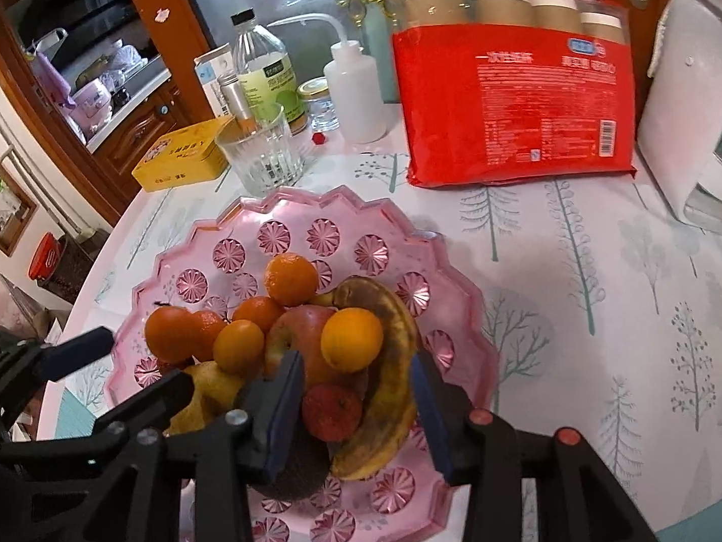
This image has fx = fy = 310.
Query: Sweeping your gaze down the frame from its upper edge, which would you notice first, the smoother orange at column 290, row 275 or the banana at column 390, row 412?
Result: The smoother orange
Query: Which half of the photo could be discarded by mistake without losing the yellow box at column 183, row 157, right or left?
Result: Right
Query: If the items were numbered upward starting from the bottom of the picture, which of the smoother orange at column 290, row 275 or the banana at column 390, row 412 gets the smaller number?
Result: The banana
